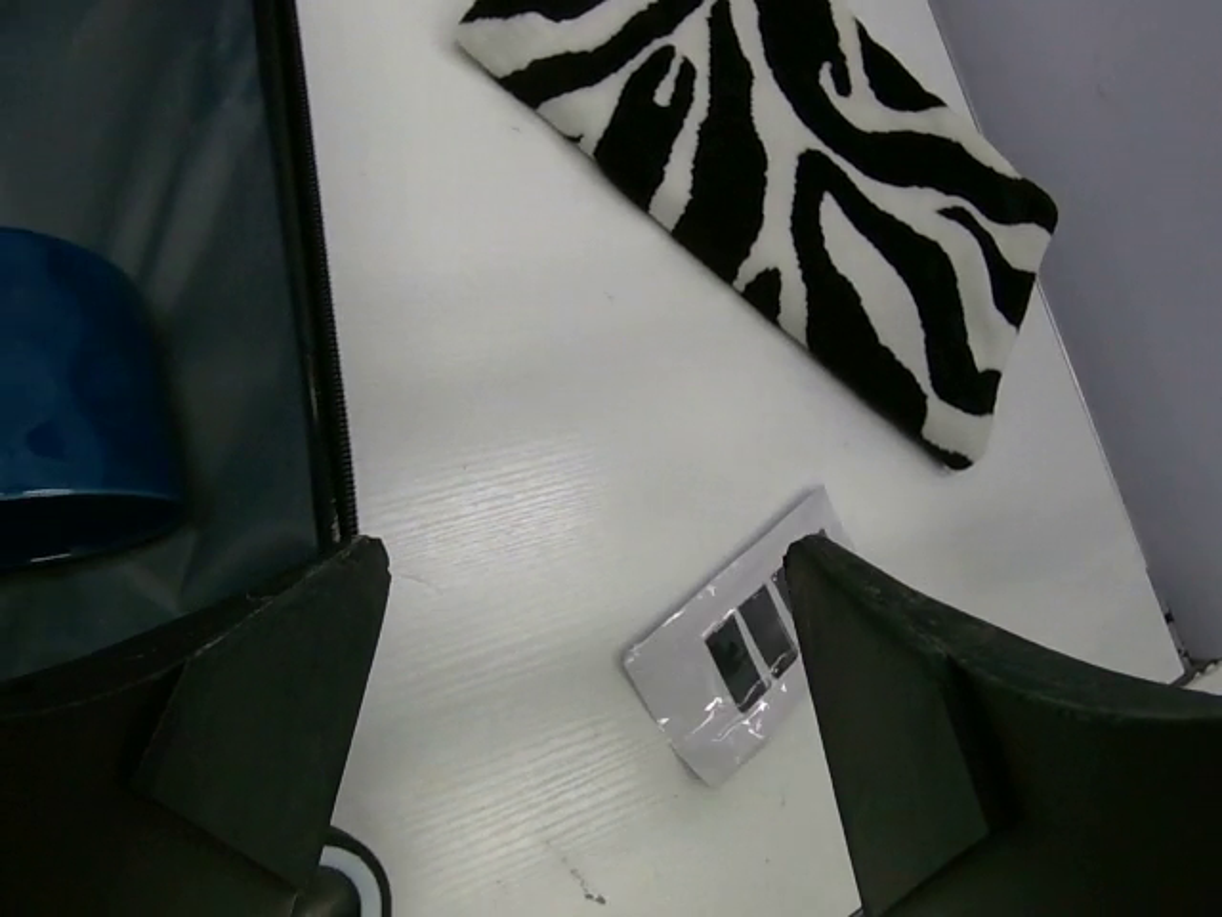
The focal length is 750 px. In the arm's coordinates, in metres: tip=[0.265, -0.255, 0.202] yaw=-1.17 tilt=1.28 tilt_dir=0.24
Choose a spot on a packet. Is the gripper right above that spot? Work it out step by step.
Packet: at (736, 660)
Where the gripper would land: (386, 648)
Error right in the image: about 0.178 m
Error up in the image: about 0.002 m
Image right, in the arm's axes = (cos(yaw), sin(yaw)) = (cos(-1.17), sin(-1.17)) = (0.390, -0.921)
Image up, in the arm's axes = (-sin(yaw), cos(yaw)) = (0.921, 0.390)
Move = error right * image right + error up * image up = 0.178 * (0.390, -0.921) + 0.002 * (0.921, 0.390) = (0.071, -0.163) m
Goal = tip + move = (0.265, -0.255) + (0.071, -0.163) = (0.336, -0.418) m
Length of the move = sqrt(0.071^2 + (-0.163)^2) = 0.178 m
Lined up (within 0.02 m)? 0.178 >= 0.02, so no
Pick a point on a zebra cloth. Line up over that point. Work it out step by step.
Zebra cloth: at (802, 211)
Where the gripper would land: (386, 648)
Error right in the image: about 0.218 m
Error up in the image: about 0.270 m
Image right, in the arm's axes = (cos(yaw), sin(yaw)) = (cos(-1.17), sin(-1.17)) = (0.390, -0.921)
Image up, in the arm's axes = (-sin(yaw), cos(yaw)) = (0.921, 0.390)
Move = error right * image right + error up * image up = 0.218 * (0.390, -0.921) + 0.270 * (0.921, 0.390) = (0.334, -0.095) m
Goal = tip + move = (0.265, -0.255) + (0.334, -0.095) = (0.599, -0.350) m
Length of the move = sqrt(0.334^2 + (-0.095)^2) = 0.347 m
Already lined up (within 0.02 m)? 0.347 >= 0.02, so no
